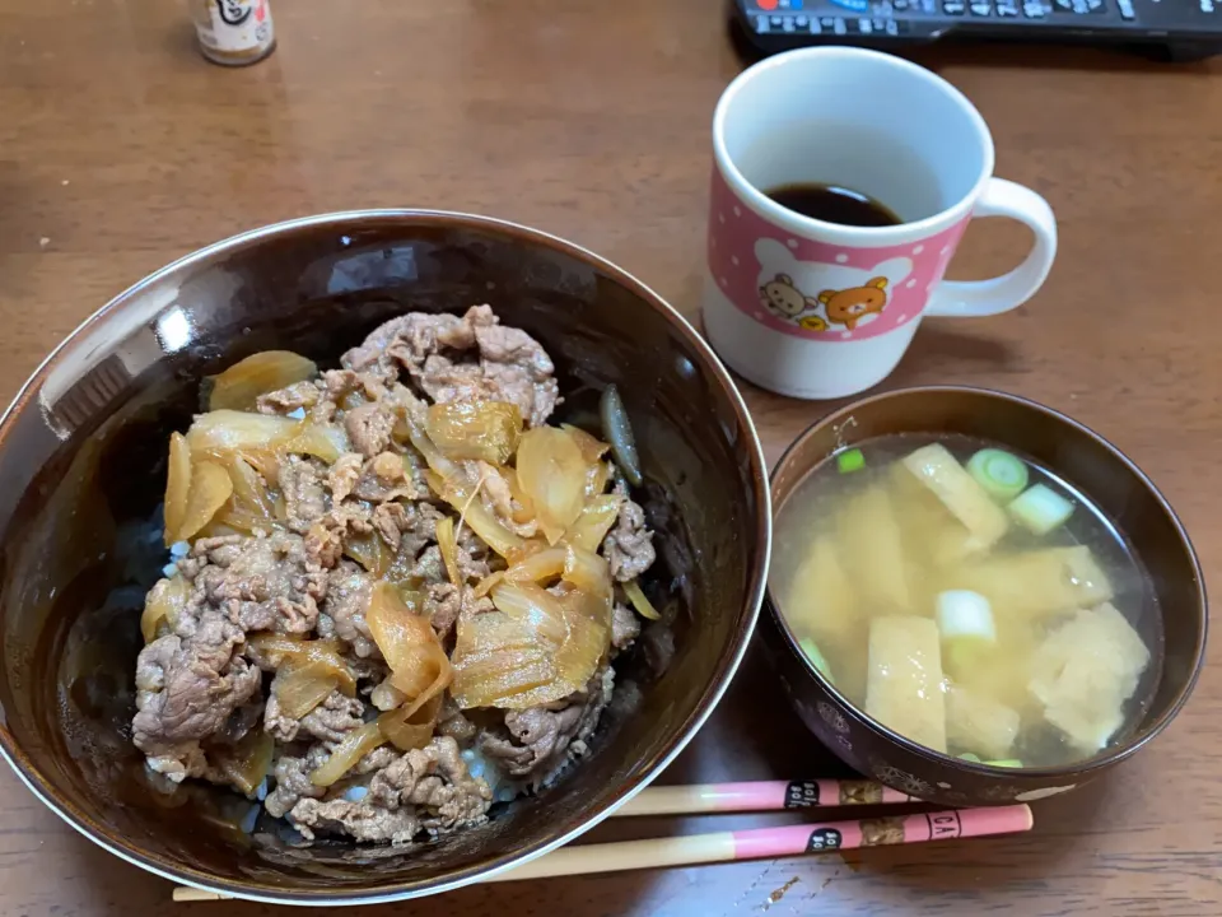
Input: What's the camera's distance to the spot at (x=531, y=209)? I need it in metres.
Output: 0.448
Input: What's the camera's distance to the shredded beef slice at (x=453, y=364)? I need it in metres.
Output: 0.360
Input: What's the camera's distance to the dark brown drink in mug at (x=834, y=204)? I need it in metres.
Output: 0.404
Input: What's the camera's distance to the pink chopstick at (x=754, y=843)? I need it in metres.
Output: 0.327
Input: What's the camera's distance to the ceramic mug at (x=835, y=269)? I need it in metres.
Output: 0.355
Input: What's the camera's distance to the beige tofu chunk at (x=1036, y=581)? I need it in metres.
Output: 0.356
